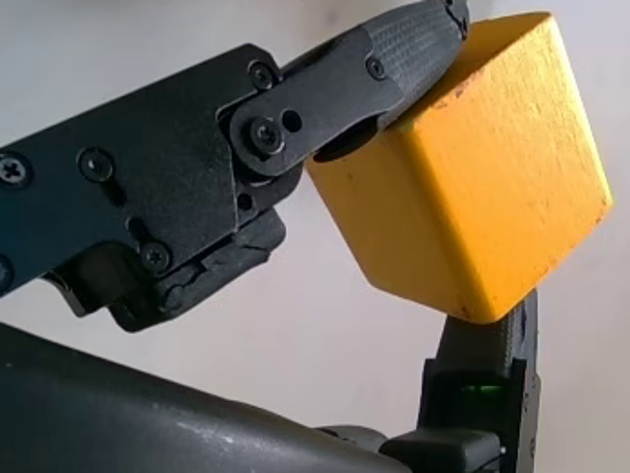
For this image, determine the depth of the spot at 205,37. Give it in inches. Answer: About 10.6 inches from the camera.
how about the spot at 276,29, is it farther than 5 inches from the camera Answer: yes
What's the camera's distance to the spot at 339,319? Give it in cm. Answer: Roughly 42.6 centimetres from the viewpoint.
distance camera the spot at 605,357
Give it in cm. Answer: It's roughly 76.1 centimetres from the lens.
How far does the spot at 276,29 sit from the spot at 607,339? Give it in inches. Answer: Close to 22.7 inches.
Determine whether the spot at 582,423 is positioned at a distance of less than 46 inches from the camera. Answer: yes
